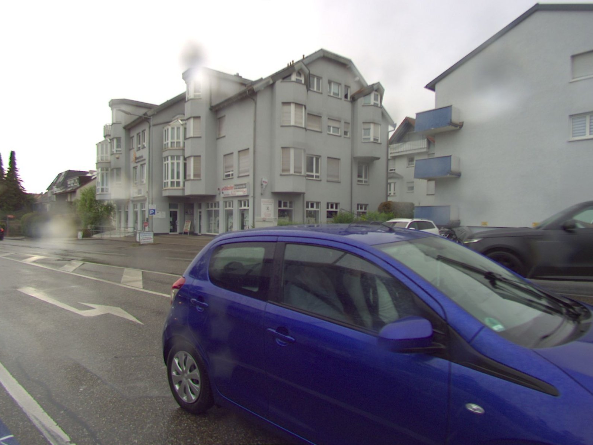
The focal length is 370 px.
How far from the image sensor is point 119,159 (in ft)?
108

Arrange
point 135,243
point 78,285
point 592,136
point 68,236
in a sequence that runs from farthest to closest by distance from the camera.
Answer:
point 68,236
point 135,243
point 592,136
point 78,285

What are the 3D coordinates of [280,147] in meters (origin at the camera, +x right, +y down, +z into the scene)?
(-1.05, -4.66, 23.45)

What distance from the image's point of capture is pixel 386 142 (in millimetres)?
31802

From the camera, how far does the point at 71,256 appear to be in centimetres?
1612

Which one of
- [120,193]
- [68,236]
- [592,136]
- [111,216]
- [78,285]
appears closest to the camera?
[78,285]

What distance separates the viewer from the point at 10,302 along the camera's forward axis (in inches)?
263

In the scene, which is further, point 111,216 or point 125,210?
point 111,216

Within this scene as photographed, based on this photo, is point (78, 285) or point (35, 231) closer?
point (78, 285)

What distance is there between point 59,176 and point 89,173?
11.2 meters

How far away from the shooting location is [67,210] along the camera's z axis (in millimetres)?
46418

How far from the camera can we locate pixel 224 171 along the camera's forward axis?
26401mm

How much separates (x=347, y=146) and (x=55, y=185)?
70241 millimetres

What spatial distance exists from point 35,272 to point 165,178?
60.5ft

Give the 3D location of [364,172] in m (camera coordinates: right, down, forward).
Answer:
(5.48, -3.92, 30.48)

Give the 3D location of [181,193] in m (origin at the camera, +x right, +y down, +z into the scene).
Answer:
(-8.84, -2.15, 27.91)

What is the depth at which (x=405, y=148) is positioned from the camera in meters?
41.3

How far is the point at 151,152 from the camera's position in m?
28.9

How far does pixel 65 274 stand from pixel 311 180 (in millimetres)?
18332

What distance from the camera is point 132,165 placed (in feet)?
107

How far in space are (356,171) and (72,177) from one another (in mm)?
64268

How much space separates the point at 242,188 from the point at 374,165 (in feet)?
40.0

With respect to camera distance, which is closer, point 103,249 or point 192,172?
point 103,249
